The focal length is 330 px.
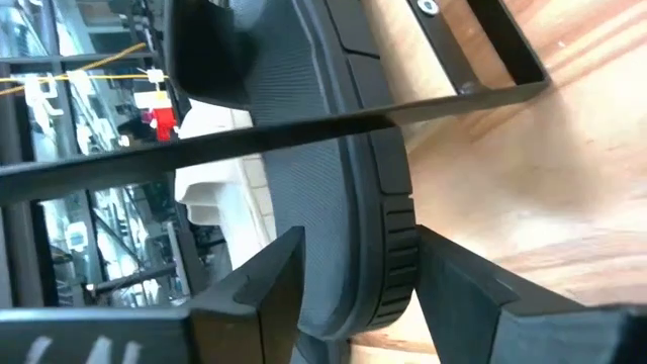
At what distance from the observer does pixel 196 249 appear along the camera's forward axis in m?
1.09

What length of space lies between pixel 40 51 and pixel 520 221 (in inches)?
211.03

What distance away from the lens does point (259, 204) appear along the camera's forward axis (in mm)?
286

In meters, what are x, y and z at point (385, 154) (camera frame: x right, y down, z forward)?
(0.017, -0.008, 0.098)

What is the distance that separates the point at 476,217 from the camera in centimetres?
16.2

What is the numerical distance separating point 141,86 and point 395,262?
3.14 meters

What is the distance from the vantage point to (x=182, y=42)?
6.29 inches

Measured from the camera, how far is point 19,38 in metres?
3.79

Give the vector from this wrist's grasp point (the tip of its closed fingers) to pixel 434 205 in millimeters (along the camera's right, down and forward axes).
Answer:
(48, -6, 76)

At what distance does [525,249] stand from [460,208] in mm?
36

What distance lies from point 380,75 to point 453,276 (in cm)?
6.4

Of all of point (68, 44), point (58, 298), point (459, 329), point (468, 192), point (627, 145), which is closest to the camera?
point (459, 329)

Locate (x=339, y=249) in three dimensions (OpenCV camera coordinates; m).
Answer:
(0.003, 0.021, 0.104)

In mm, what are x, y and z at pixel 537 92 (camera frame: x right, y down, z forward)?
(77, -33, 121)

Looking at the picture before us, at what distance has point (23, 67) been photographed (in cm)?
370.5

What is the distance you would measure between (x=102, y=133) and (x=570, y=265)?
4.65m

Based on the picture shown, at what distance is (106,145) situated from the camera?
12.516 ft

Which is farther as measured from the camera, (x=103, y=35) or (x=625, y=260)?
(x=103, y=35)

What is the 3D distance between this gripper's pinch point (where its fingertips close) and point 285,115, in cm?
6.7

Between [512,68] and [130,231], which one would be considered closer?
[512,68]

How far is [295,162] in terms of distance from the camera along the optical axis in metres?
0.14

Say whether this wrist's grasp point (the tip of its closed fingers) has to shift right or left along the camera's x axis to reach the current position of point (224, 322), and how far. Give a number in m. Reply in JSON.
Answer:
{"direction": "left", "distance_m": 0.025}

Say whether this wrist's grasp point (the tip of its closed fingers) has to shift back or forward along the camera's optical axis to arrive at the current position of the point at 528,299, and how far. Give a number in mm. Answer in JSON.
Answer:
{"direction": "back", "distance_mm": 48}

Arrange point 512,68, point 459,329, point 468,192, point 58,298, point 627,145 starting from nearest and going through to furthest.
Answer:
point 459,329 → point 627,145 → point 512,68 → point 468,192 → point 58,298

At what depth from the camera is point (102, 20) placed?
3.92 metres

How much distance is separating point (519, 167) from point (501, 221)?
2.8 cm

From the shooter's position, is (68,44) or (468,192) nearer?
(468,192)
